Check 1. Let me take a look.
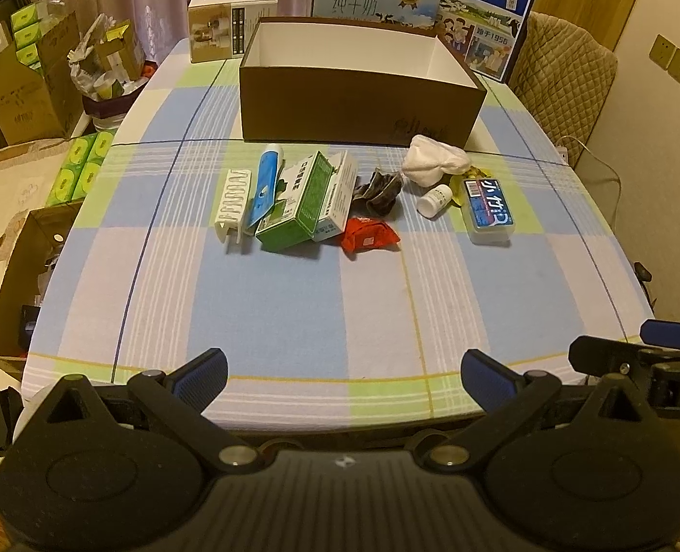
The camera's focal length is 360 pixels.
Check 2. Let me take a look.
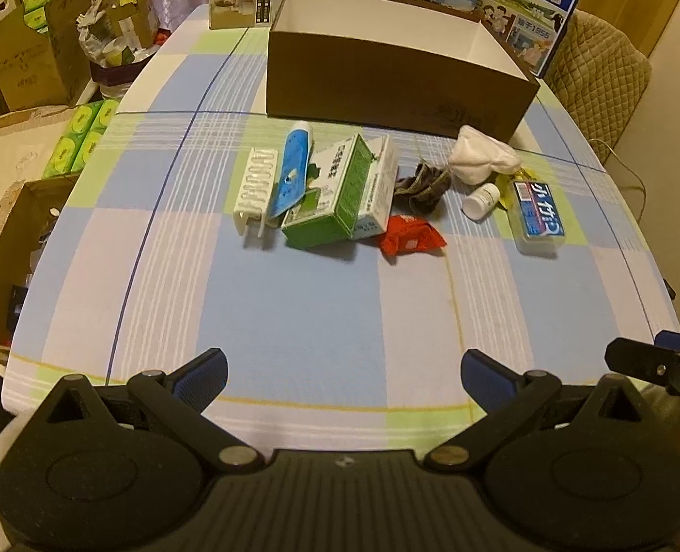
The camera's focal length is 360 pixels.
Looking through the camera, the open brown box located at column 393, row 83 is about 38.3 centimeters away.
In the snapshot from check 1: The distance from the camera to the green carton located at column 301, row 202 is 34.9 centimeters.
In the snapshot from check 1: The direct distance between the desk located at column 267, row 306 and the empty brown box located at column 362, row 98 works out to 30.1 centimeters.
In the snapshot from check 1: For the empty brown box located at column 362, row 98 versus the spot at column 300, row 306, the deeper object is the empty brown box located at column 362, row 98.
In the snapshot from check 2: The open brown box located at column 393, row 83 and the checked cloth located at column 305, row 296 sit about 27.3 centimeters from each other.
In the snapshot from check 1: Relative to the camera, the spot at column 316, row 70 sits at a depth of 40.2 centimeters.
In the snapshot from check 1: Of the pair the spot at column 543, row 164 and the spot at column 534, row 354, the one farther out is the spot at column 543, row 164.
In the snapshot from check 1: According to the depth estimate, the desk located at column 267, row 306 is 34.6 centimeters from the camera.
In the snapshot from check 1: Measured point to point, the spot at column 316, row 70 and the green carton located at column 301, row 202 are 19.4 centimeters apart.
